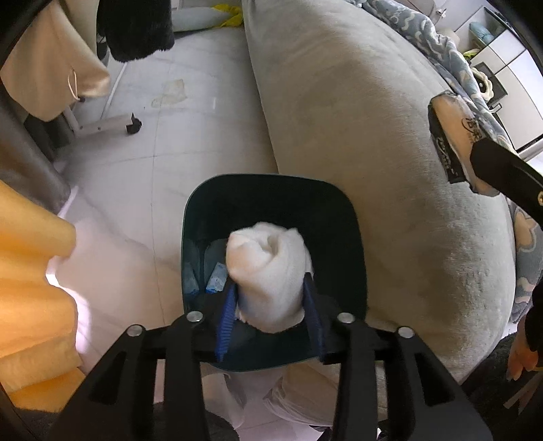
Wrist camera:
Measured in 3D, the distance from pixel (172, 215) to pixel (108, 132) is 14.7 inches.
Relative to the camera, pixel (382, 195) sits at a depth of 8.7 inches.
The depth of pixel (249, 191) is 10.9 inches.
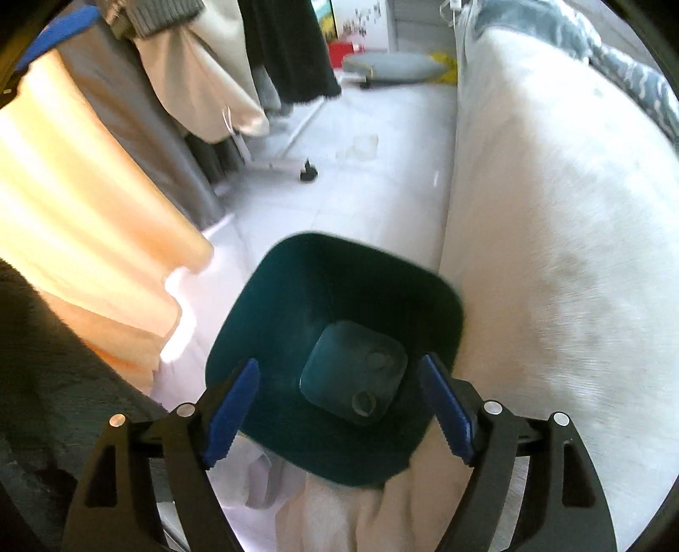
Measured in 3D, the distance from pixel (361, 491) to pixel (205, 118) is 23.9 inches.
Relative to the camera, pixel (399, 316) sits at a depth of 15.3 inches.
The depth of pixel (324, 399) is 18.2 inches.
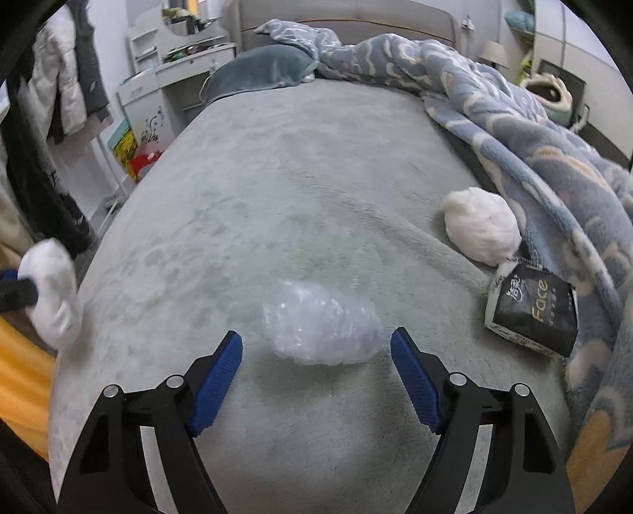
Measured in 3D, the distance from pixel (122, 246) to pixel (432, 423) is 11.2 inches.
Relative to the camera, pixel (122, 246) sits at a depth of 7.7 inches.
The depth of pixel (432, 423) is 2.3 inches.
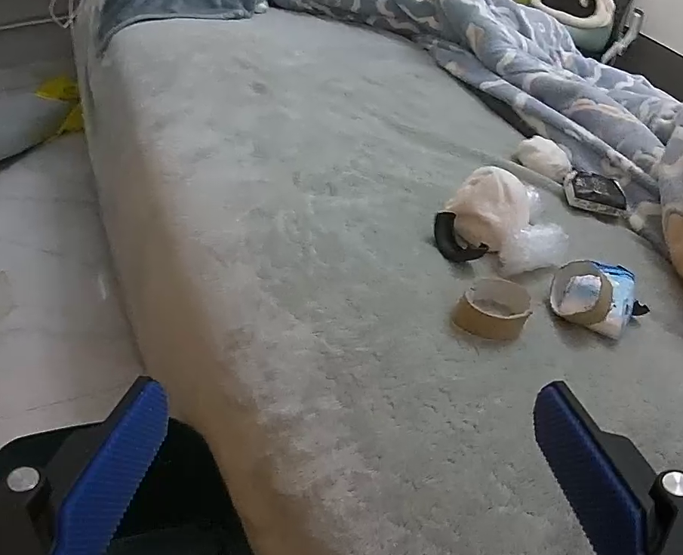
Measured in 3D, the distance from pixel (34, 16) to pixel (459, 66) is 61.4 inches.
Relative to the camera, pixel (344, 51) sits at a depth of 31.2 inches.
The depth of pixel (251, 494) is 10.8 inches.
